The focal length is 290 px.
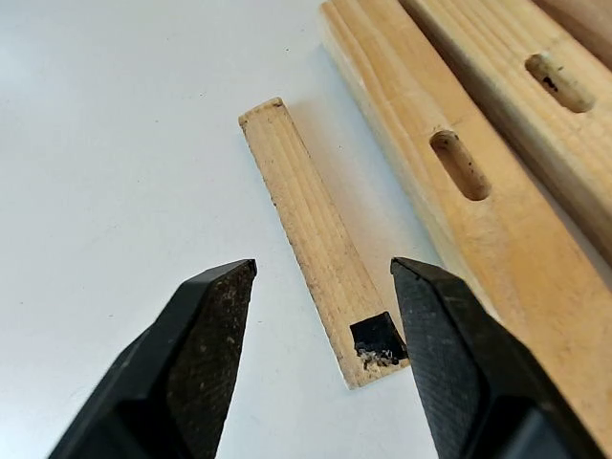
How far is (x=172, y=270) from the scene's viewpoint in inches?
5.87

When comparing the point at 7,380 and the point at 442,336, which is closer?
the point at 442,336

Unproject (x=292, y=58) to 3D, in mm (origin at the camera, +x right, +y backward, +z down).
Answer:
(-14, -181, -118)

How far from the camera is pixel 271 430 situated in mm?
118

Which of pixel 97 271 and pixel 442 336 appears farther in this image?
pixel 97 271

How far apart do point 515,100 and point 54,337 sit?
0.246m

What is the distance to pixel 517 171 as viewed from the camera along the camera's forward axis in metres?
0.118

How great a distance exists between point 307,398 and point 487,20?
193mm

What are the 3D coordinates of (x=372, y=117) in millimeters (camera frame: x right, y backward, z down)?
(29, -143, -64)

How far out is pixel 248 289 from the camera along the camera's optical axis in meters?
0.094

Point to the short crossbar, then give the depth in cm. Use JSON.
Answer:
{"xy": [304, 225], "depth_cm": 13.3}

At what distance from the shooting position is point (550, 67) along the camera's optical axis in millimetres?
128

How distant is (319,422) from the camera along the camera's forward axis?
11.6 centimetres

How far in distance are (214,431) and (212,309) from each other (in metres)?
0.029

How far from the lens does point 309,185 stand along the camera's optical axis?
138mm

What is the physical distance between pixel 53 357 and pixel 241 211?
0.389 feet

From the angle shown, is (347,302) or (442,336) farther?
(347,302)

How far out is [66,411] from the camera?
134mm
